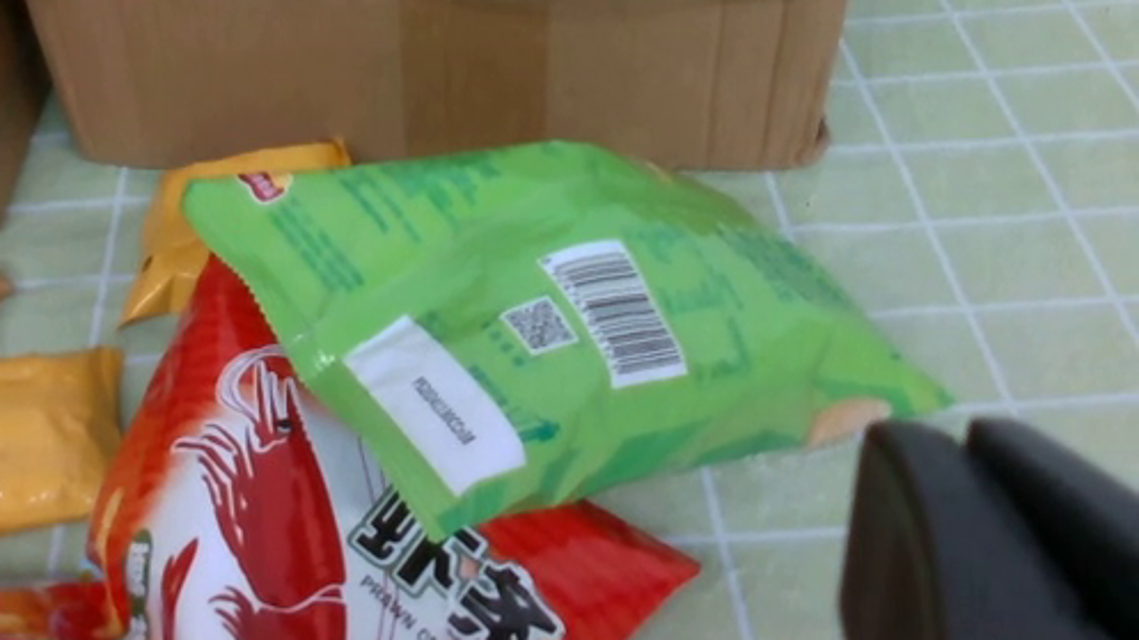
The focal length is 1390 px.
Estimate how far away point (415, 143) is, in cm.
50.4
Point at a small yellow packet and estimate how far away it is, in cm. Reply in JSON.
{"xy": [1, 446], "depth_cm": 40.3}
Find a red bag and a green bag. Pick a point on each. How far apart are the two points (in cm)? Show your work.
Red bag: at (255, 544), depth ≈ 31.4 cm
Green bag: at (546, 324), depth ≈ 32.7 cm
Difference in the image plane ≈ 8.2 cm
Depth difference = 32.7 - 31.4 = 1.3 cm
Total distance = sqrt(difference in the image plane^2 + depth difference^2) = sqrt(8.2^2 + 1.3^2) = 8.3 cm
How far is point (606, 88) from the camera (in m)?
0.481
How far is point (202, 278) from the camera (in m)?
0.389
